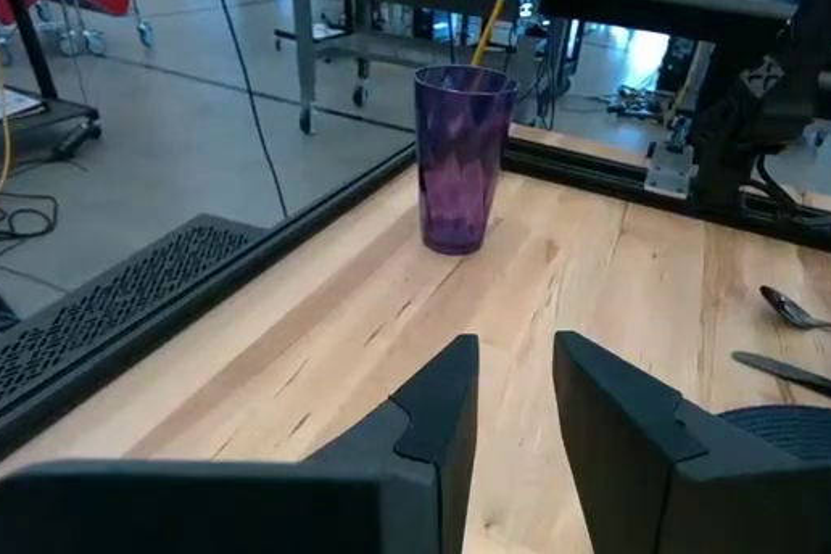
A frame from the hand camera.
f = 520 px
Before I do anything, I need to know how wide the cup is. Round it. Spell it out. Three inches
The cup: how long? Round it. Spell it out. Seven inches
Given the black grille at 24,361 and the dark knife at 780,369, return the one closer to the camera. The dark knife
